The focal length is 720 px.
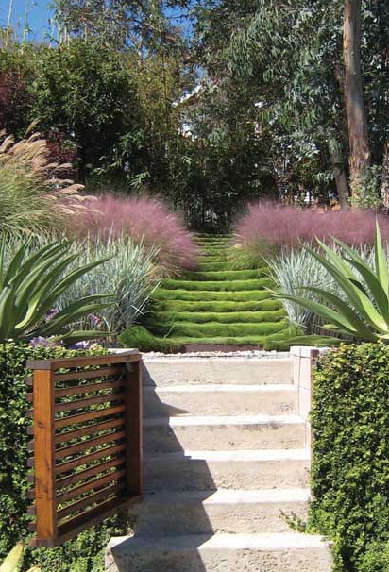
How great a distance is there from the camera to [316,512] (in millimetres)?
4264

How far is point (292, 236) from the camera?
9.75 m

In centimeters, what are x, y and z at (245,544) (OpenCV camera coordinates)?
(29, 147, 405)

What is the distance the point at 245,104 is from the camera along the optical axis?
16644 mm

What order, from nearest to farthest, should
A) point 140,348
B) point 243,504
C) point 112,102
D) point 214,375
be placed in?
point 243,504
point 214,375
point 140,348
point 112,102

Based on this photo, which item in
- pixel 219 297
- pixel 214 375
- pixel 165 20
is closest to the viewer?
pixel 214 375

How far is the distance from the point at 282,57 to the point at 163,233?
21.2ft

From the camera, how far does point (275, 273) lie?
30.0 feet

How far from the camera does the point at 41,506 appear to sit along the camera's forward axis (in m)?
3.42

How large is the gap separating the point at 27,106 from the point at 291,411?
10209 millimetres

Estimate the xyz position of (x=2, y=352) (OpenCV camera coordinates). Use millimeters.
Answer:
(-1074, 373, 4013)

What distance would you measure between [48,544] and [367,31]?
13.0 metres

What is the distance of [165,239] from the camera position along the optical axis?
927cm

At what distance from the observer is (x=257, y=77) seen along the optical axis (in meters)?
15.7

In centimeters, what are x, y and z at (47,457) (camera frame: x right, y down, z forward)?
(-72, 84, 347)

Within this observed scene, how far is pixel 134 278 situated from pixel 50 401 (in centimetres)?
383

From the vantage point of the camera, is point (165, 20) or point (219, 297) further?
point (165, 20)

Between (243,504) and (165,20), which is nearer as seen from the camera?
(243,504)

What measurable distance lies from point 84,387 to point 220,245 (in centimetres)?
824

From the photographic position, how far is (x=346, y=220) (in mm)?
10275

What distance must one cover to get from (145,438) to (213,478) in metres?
0.61

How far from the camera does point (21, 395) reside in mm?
3986

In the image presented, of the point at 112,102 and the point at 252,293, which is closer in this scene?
the point at 252,293
